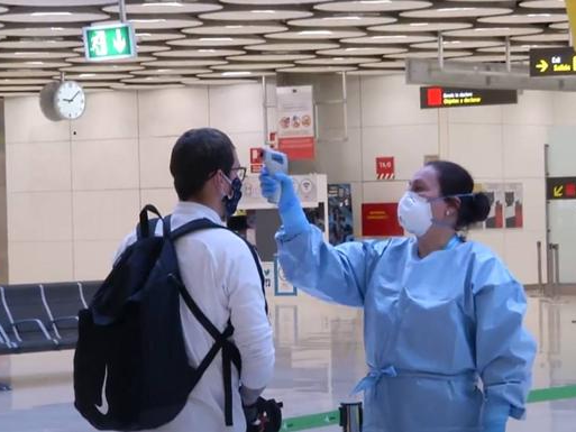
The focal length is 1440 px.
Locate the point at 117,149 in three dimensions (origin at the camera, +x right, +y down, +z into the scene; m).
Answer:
(-3.60, -1.40, 30.46)

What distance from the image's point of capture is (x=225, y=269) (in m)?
3.89

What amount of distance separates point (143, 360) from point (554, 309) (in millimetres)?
19822

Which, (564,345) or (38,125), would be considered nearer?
(564,345)

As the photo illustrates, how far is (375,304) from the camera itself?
14.4 feet

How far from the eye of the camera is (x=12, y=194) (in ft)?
103

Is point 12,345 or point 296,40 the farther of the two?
point 296,40

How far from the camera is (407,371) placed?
171 inches

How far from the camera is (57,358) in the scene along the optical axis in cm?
1706

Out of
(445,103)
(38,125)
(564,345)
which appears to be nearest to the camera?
(564,345)

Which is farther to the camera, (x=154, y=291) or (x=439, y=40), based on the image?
(x=439, y=40)

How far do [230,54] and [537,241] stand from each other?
7.79 metres

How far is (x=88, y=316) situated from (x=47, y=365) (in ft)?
41.1

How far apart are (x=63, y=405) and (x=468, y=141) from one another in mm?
17448

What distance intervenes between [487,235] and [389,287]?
24.4m

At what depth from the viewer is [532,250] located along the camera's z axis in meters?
28.9

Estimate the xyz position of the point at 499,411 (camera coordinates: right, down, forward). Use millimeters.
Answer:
(605, 560, 4131)

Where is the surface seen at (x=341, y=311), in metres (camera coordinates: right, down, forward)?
(0.89, 1.57, 23.79)

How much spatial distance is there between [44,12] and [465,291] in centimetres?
1557

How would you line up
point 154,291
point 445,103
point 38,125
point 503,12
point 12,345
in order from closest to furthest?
point 154,291 < point 12,345 < point 503,12 < point 445,103 < point 38,125

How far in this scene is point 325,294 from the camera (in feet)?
15.0

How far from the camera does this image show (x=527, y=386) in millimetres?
4224

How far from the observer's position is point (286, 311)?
23.9m
